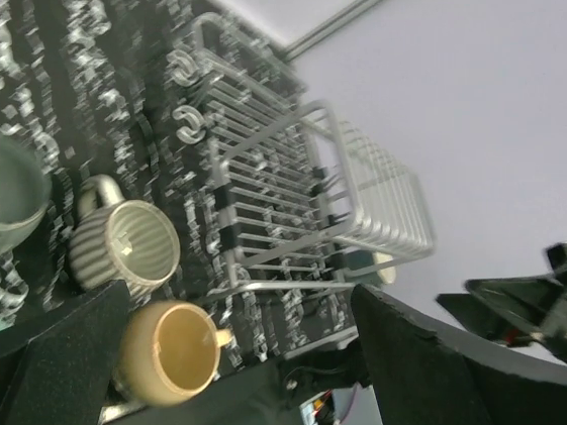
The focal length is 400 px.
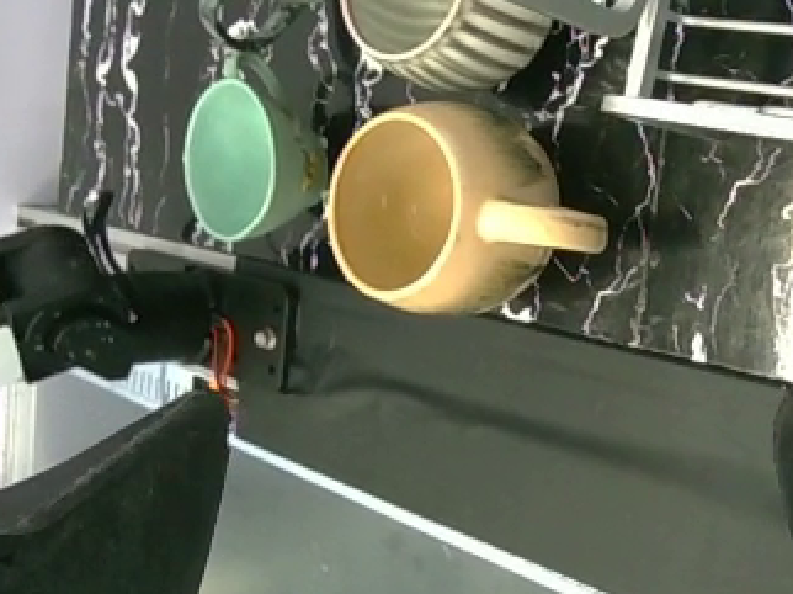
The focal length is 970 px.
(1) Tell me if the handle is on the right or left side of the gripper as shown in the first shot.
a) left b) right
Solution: a
